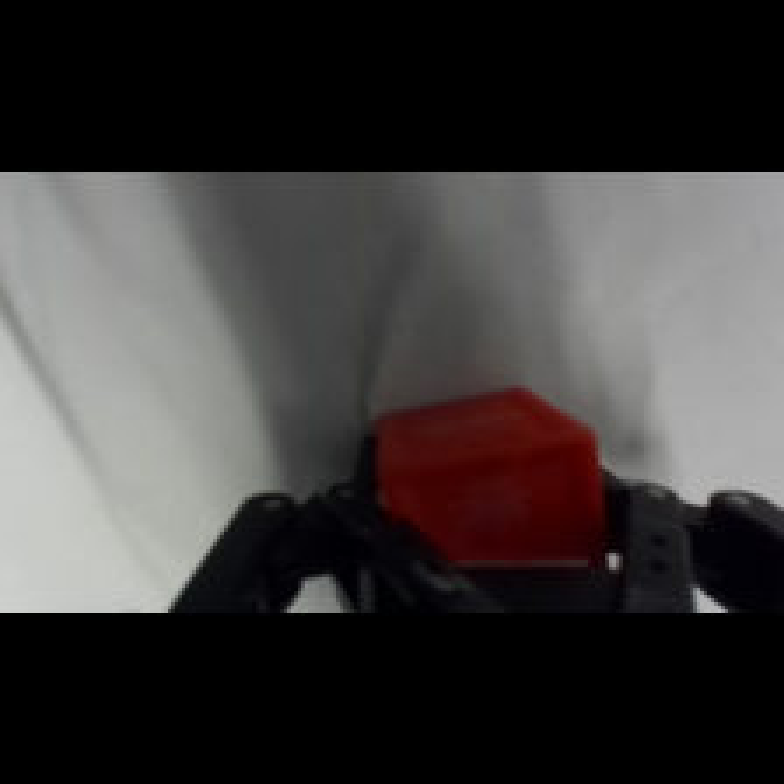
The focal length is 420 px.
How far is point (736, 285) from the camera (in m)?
0.142
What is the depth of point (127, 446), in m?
0.151
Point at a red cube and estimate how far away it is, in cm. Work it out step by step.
Position in the image: (491, 470)
Opposite edges: (379, 476), (600, 476)
Size in the image = 600 - 379 = 221 px
Real size ~ 5.5 cm
Distance from the camera = focal length * real size / size in the image = 420 * 5.5 / 221 = 10.5 cm
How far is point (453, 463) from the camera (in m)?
0.104
